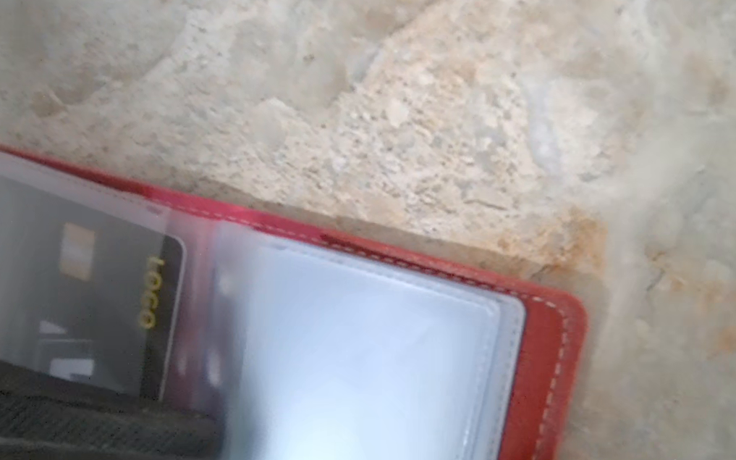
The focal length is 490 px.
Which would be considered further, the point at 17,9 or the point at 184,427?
the point at 17,9

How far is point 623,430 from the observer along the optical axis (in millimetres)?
87

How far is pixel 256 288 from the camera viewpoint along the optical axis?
11.9 cm

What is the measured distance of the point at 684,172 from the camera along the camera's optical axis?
0.085 metres

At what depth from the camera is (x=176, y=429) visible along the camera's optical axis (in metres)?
0.112

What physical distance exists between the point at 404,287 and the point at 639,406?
5.4cm

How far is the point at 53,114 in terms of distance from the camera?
0.146 meters

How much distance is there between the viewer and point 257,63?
124mm

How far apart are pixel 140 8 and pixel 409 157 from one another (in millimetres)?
75

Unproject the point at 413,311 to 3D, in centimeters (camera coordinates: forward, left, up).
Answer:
(10.3, -1.0, -1.7)

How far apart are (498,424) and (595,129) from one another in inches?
2.34

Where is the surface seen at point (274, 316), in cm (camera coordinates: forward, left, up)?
(11.7, 2.0, -1.9)

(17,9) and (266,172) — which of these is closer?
(266,172)

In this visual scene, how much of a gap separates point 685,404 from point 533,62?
0.071 meters

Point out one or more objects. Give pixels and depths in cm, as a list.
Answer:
- black credit card [90,281]: 13.6 cm

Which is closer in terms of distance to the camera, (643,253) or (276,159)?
(643,253)

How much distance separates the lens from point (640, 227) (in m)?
0.088

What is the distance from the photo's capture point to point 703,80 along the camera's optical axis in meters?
0.084
